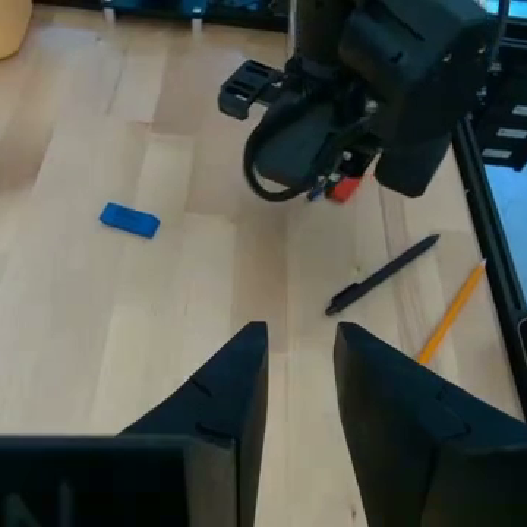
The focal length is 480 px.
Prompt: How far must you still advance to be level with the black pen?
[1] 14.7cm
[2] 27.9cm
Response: [2]

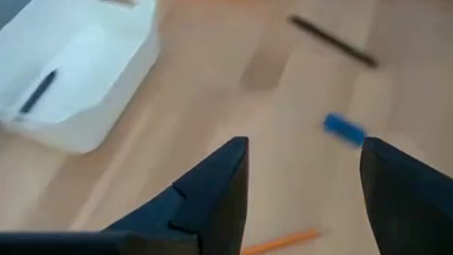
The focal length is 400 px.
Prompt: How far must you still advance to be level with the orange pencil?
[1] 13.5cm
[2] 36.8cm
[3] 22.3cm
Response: [3]

